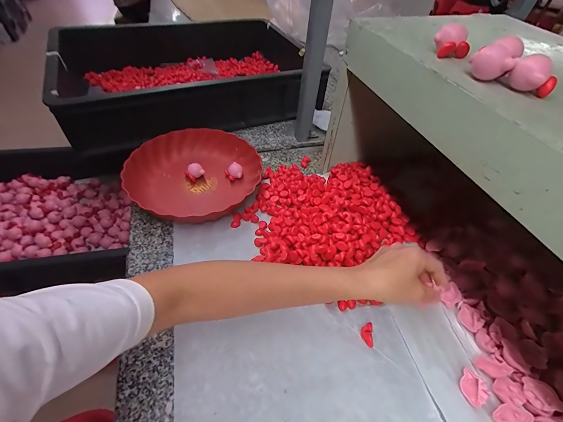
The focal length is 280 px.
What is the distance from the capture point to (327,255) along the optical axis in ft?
1.396

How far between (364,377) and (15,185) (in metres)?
1.016

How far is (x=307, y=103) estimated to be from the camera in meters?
0.595

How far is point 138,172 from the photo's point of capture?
0.525m

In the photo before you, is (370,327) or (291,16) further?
(291,16)

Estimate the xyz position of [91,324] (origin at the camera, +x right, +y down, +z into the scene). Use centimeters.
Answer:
(-14.5, 8.7, 21.2)

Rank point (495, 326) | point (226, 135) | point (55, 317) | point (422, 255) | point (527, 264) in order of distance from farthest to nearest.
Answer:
1. point (226, 135)
2. point (527, 264)
3. point (495, 326)
4. point (422, 255)
5. point (55, 317)

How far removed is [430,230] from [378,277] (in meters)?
0.232

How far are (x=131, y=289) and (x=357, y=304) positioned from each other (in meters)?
0.301

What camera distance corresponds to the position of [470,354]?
355 millimetres

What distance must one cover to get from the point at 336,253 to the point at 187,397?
26.9 cm

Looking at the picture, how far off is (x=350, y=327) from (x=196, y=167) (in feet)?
1.307

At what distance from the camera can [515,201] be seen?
0.743 ft

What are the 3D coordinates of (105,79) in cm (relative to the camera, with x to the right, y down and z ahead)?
(-49.4, -36.9, 77.7)

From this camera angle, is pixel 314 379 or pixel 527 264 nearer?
pixel 314 379

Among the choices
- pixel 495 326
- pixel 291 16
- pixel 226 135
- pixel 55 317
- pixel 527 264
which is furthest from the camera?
pixel 291 16

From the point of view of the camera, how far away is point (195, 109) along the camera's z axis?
594 millimetres

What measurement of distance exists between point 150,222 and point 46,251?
15.99 inches

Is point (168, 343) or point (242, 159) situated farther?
point (242, 159)

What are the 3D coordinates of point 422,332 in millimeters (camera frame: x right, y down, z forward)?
(193, 167, 379)

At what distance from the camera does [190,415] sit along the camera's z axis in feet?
1.011

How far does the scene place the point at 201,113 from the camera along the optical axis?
608 mm

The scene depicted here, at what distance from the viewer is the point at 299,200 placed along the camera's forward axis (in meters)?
0.497
